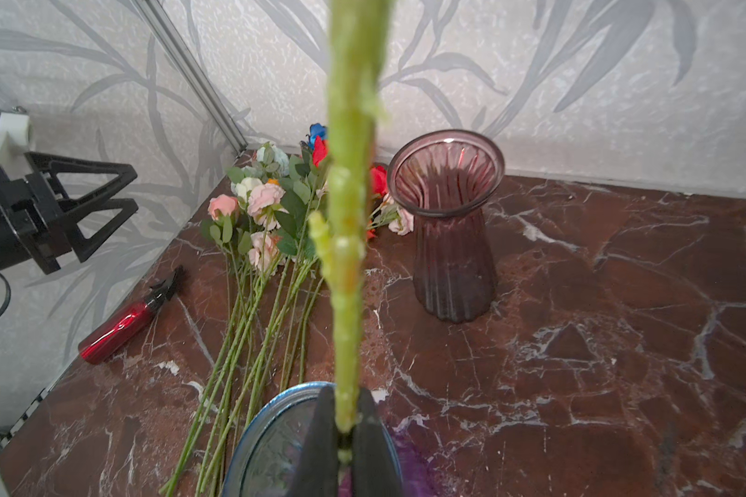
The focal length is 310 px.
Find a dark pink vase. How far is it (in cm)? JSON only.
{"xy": [446, 170], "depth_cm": 31.0}
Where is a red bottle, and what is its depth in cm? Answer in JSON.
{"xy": [131, 318], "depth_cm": 54.6}
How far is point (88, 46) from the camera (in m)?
0.587
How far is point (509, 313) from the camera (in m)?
0.388
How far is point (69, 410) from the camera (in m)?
0.515
